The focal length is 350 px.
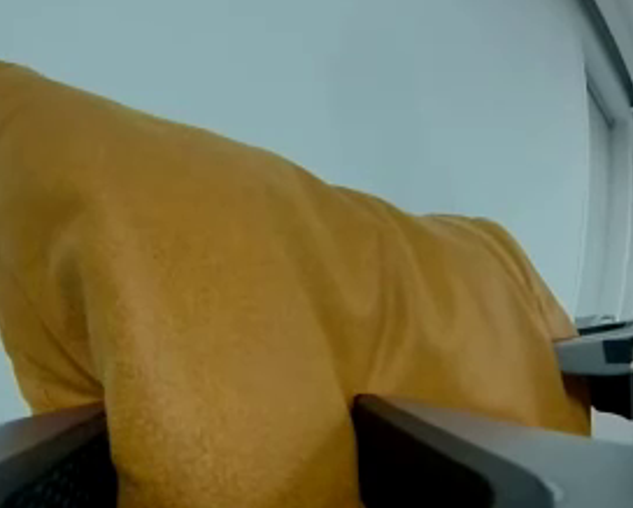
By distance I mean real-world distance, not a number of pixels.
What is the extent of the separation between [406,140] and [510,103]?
1.749 feet

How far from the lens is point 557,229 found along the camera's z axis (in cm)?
123.5

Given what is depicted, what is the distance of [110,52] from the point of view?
1.199 ft

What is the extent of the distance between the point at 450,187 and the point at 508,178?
0.307 meters

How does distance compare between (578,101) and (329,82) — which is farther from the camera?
(578,101)

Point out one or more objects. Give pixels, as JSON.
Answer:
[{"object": "pillow", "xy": [222, 343]}]

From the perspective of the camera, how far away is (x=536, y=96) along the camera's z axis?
1.073 metres

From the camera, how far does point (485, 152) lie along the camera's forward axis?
2.842 ft

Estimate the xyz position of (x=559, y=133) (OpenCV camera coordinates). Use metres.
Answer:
(0.956, -0.449, 1.218)

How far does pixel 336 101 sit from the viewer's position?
578 millimetres

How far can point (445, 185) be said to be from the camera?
2.529ft

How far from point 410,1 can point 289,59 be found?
0.392m

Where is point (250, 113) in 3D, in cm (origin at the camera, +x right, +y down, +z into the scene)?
(-9.5, -21.0, 49.0)

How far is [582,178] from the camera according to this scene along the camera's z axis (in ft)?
4.673

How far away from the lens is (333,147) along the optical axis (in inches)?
22.93

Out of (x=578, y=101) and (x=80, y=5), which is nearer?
(x=80, y=5)

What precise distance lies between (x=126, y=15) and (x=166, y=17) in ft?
0.183

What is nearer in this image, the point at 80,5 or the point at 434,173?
the point at 80,5
